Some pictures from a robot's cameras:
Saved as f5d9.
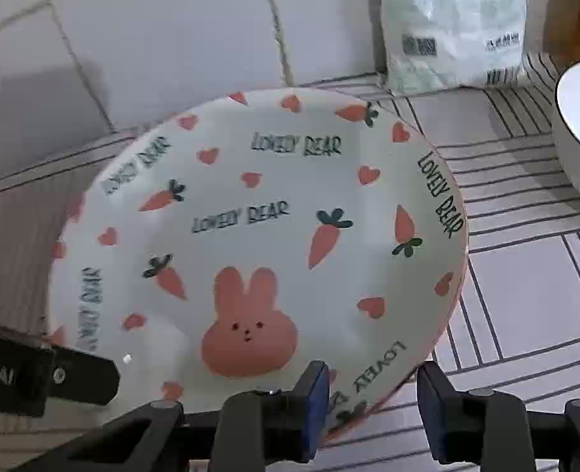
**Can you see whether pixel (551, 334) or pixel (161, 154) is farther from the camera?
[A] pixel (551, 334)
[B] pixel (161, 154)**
[B] pixel (161, 154)

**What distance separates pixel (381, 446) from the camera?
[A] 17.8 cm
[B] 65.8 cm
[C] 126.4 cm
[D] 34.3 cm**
[A] 17.8 cm

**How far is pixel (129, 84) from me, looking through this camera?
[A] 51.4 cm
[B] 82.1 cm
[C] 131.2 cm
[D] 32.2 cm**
[D] 32.2 cm

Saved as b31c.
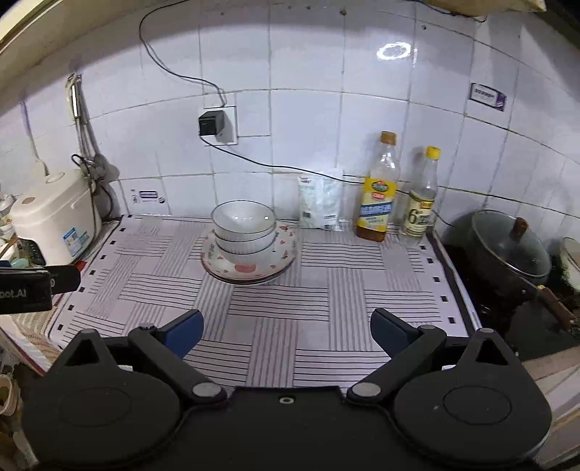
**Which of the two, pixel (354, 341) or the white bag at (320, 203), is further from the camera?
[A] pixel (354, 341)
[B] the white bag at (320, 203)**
[B] the white bag at (320, 203)

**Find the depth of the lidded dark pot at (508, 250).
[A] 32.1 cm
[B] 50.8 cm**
[B] 50.8 cm

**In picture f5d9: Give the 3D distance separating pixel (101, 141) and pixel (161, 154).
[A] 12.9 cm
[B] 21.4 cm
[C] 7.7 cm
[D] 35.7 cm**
[A] 12.9 cm

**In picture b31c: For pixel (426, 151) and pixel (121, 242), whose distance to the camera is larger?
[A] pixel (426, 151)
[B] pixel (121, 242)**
[B] pixel (121, 242)

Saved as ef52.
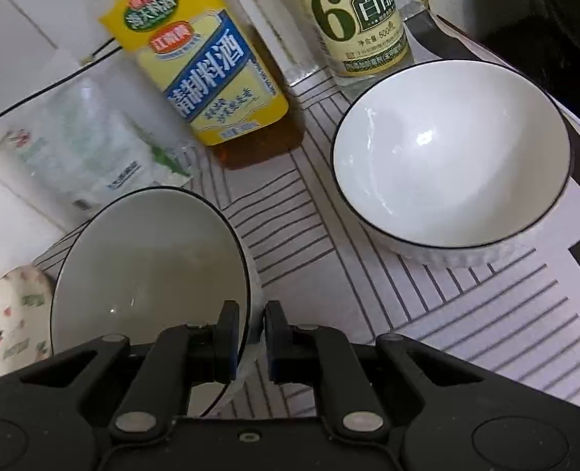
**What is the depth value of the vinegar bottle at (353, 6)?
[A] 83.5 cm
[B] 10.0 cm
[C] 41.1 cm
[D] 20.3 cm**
[D] 20.3 cm

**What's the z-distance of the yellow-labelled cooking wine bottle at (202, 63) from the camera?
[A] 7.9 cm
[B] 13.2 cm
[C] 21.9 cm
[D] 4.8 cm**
[C] 21.9 cm

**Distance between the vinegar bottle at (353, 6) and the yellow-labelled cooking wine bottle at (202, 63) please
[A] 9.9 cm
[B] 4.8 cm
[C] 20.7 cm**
[A] 9.9 cm

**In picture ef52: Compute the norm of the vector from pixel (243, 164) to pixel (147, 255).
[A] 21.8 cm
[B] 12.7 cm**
[B] 12.7 cm

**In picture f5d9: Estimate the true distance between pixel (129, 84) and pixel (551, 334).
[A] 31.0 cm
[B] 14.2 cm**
[A] 31.0 cm

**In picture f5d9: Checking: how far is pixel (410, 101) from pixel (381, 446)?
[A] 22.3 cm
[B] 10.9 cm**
[A] 22.3 cm

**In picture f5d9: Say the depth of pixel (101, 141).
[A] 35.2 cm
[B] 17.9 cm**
[A] 35.2 cm

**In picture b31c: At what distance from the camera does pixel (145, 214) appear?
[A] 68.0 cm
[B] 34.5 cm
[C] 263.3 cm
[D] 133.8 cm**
[A] 68.0 cm

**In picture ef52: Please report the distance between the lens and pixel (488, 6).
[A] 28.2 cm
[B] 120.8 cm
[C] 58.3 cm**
[A] 28.2 cm

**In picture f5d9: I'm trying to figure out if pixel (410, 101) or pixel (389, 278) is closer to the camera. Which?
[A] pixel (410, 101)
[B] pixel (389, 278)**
[B] pixel (389, 278)

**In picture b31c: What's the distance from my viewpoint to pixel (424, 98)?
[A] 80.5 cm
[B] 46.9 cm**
[B] 46.9 cm

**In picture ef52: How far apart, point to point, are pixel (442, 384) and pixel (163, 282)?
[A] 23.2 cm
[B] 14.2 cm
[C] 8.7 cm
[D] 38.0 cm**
[B] 14.2 cm

